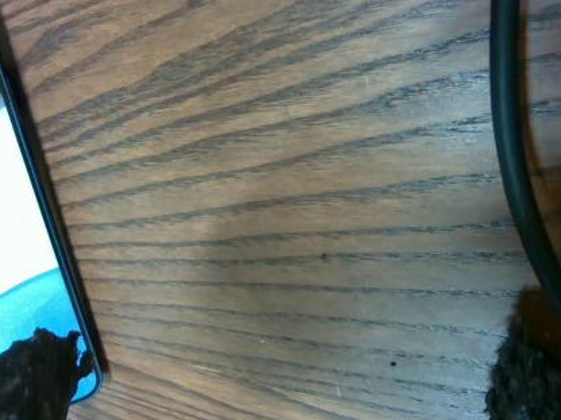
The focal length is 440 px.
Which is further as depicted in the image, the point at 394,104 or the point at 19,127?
the point at 19,127

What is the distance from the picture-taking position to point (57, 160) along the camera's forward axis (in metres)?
0.161

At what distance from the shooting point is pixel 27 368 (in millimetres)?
78

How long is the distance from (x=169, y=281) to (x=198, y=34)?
80mm

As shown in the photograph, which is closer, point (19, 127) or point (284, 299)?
point (284, 299)

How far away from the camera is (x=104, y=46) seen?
132 millimetres

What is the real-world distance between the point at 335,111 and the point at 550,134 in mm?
44

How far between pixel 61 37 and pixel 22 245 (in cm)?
8.1

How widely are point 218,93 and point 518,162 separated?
0.074m

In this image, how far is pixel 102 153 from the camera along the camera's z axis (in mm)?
147

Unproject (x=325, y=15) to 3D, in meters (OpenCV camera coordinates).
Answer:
(0.010, -0.043, 0.095)

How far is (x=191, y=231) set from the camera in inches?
5.38

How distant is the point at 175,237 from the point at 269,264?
3.5 centimetres

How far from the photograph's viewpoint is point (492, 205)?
0.089 meters

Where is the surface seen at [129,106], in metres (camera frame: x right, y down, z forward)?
(-0.046, -0.032, 0.134)

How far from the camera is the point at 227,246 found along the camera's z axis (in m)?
0.131

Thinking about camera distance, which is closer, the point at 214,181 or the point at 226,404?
the point at 214,181

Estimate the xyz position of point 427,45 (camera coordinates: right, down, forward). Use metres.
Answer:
(0.030, -0.033, 0.086)

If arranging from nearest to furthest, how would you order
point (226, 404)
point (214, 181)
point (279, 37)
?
point (279, 37) → point (214, 181) → point (226, 404)

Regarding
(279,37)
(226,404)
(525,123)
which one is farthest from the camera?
(226,404)

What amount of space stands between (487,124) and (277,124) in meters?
0.048

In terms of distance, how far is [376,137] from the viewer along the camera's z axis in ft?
0.320

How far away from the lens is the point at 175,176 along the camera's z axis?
0.133m
